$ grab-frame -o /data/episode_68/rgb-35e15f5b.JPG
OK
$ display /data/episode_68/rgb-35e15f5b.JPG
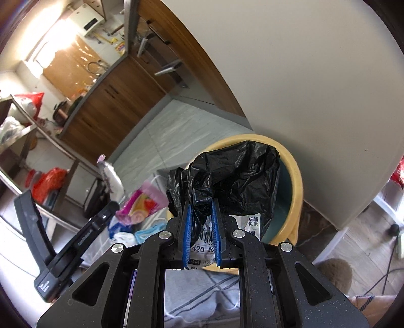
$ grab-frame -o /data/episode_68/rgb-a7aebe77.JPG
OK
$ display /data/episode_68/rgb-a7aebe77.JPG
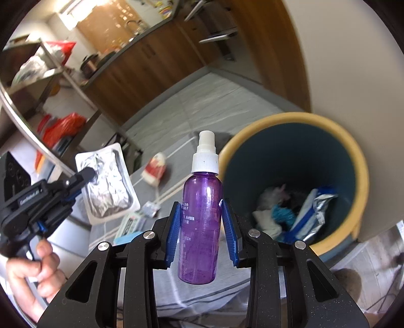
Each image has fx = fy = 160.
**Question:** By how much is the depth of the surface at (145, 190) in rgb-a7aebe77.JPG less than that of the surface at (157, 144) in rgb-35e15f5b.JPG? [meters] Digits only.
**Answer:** 0.776

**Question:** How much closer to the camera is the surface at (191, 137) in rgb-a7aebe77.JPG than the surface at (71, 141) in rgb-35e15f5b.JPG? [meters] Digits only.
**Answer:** 0.856

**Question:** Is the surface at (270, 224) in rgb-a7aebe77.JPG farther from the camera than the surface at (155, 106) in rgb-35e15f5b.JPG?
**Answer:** no

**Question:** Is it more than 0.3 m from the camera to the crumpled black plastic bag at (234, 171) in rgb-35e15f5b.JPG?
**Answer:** no

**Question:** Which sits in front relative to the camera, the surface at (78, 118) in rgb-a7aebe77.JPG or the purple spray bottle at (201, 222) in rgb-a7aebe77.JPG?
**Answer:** purple spray bottle at (201, 222) in rgb-a7aebe77.JPG

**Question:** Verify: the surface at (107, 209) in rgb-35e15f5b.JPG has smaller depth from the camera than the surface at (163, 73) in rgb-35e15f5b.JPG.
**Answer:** yes

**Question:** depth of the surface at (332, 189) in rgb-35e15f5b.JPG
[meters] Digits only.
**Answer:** 0.219

